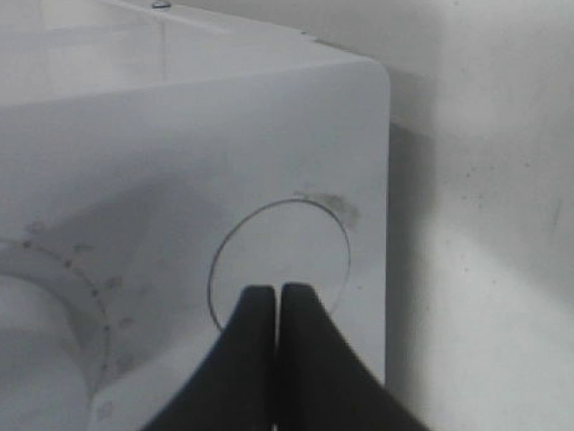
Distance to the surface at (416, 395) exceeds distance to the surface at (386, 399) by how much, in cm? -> 10.3 centimetres
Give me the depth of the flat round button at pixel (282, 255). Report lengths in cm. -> 13.8 centimetres
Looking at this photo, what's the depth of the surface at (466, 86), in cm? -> 14.0 centimetres
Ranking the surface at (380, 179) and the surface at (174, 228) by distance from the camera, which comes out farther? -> The surface at (380, 179)
